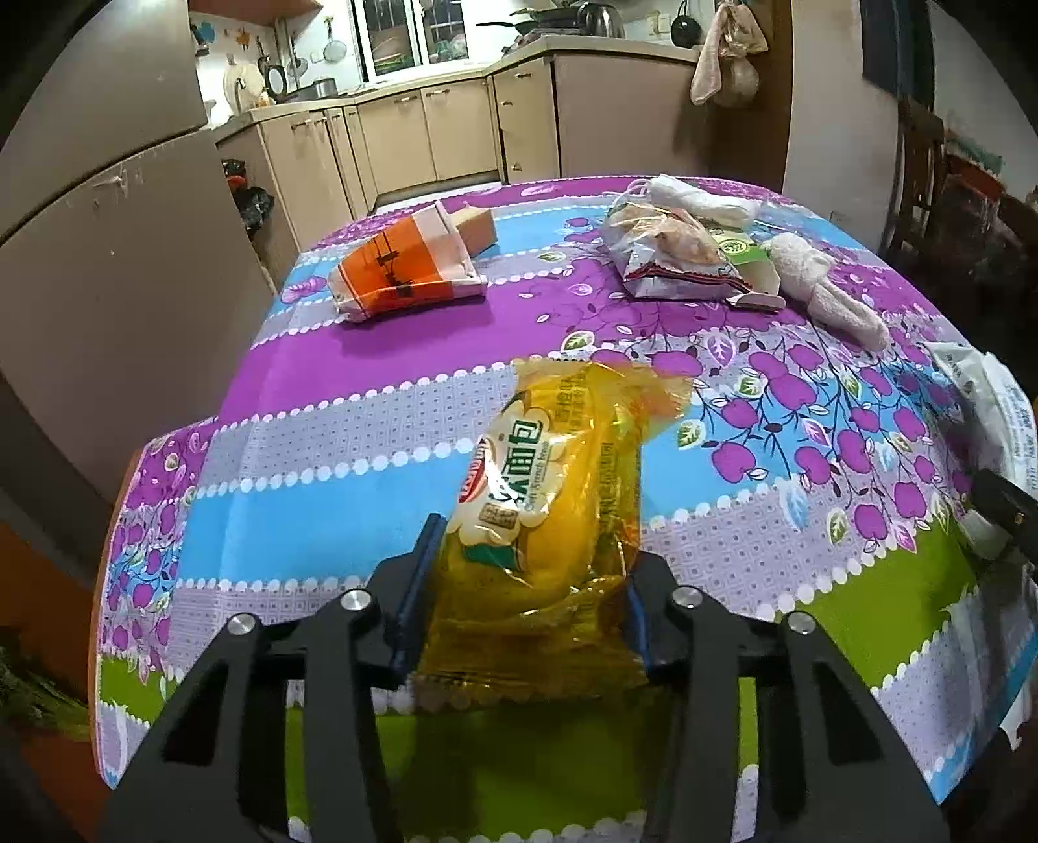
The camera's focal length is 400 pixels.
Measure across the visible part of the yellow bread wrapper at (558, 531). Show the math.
Actual span ≈ 4.7 cm
Edge pixels: (452, 514), (637, 545)
Span in pixels = √((637 − 452)² + (545 − 514)²) = 188 px
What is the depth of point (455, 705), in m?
0.09
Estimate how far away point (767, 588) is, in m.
0.11
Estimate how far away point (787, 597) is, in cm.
10.2
